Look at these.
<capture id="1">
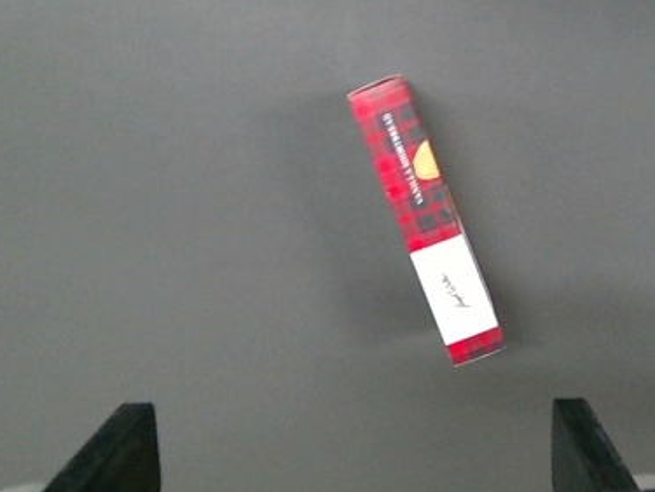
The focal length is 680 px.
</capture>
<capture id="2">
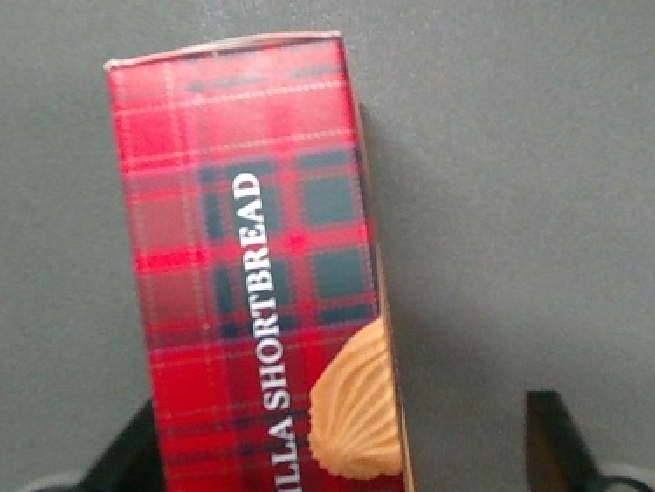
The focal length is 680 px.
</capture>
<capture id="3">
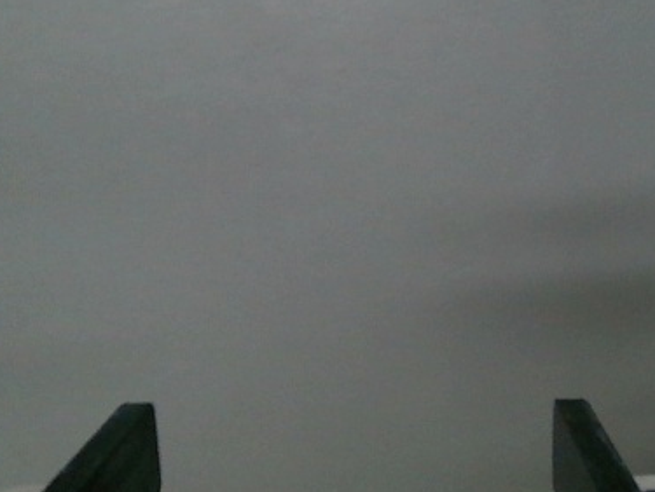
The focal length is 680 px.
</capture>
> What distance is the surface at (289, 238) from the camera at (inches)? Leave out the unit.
23.7
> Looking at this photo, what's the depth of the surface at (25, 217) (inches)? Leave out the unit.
25.3
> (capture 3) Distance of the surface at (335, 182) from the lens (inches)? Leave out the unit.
22.8
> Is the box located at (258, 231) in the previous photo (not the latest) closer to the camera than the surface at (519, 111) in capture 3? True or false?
True
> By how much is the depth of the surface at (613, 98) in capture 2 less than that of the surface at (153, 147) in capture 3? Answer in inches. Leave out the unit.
15.4
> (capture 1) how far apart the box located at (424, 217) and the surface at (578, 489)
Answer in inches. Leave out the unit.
14.3
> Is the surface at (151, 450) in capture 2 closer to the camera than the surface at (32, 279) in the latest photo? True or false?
True
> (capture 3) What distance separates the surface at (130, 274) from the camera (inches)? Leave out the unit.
25.2
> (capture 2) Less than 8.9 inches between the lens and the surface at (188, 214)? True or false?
True
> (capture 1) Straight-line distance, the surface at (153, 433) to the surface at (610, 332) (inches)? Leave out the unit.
20.3
